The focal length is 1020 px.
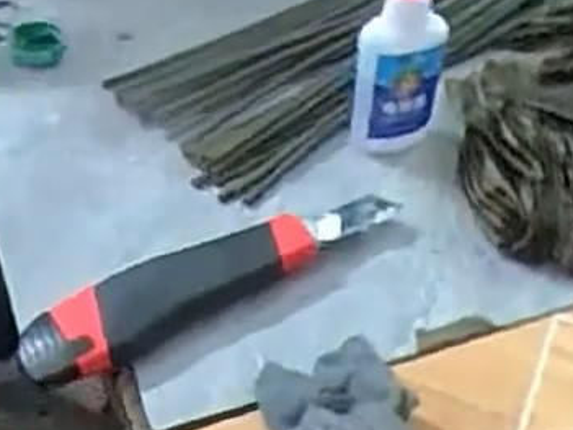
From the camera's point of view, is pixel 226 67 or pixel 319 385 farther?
pixel 226 67

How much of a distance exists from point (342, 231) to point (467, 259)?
0.205 ft

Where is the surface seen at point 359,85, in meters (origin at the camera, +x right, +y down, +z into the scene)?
(0.037, -0.066, 0.520)

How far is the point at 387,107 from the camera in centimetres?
51.3

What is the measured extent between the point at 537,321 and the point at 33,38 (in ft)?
1.066

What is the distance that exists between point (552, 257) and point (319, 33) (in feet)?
0.650

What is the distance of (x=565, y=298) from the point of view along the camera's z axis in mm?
475

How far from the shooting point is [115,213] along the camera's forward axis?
19.91 inches

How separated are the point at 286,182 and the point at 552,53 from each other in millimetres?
182

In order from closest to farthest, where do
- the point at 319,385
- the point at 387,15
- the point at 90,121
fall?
the point at 319,385
the point at 387,15
the point at 90,121

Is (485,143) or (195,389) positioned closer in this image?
(195,389)

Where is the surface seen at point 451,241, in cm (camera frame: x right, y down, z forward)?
(8.1, 1.3, 49.9)

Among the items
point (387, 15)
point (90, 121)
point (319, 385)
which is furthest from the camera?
point (90, 121)

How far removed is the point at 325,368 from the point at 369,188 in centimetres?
11.6

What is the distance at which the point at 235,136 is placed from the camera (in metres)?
0.537

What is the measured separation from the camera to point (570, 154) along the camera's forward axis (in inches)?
20.84

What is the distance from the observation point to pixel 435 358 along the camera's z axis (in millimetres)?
449

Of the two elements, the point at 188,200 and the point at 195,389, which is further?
the point at 188,200

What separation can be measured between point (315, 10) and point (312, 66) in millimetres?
70

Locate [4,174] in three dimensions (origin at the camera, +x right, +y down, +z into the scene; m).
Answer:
(-0.144, -0.021, 0.524)

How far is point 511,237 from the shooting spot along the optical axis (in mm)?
492

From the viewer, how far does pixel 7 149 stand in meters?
0.540

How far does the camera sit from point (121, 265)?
0.465 m
